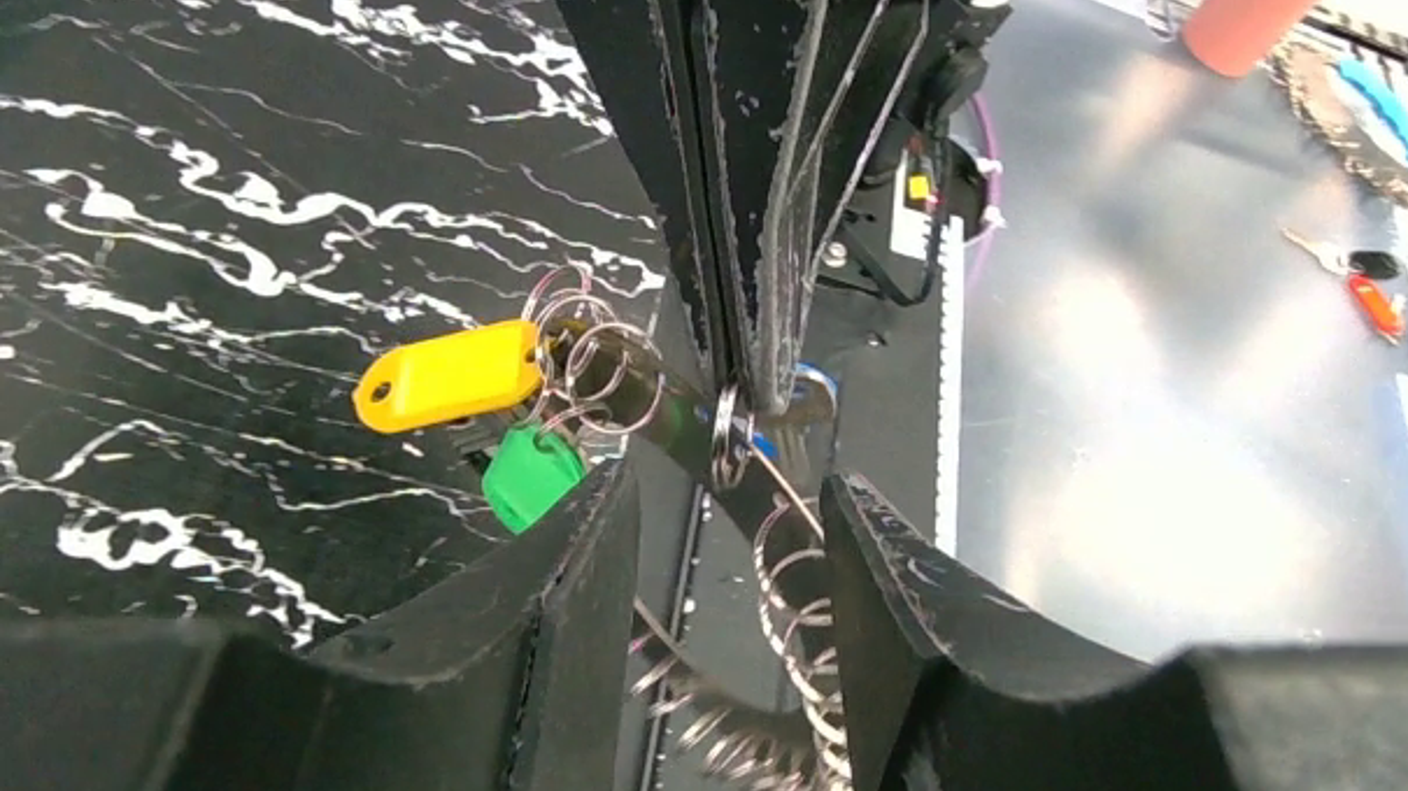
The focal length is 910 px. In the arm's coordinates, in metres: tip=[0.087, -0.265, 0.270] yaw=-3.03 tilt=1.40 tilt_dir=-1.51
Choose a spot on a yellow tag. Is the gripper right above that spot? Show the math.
Yellow tag: at (473, 371)
Spot straight below the gripper: (717, 509)
Error right in the picture ≈ -0.047 m
Error up in the picture ≈ 0.039 m
Picture right, in the arm's axes = (cos(yaw), sin(yaw)) = (cos(-3.03), sin(-3.03)) = (-0.994, -0.111)
Picture up, in the arm's axes = (-sin(yaw), cos(yaw)) = (0.111, -0.994)
Move = error right × picture right + error up × picture up = -0.047 × (-0.994, -0.111) + 0.039 × (0.111, -0.994) = (0.051, -0.034) m
Target = tip + move = (0.087, -0.265) + (0.051, -0.034) = (0.138, -0.299) m
Distance to move = √(0.051² + (-0.034)²) = 0.061 m
Lined up (within 0.02 m)? 0.061 ≥ 0.02, so no
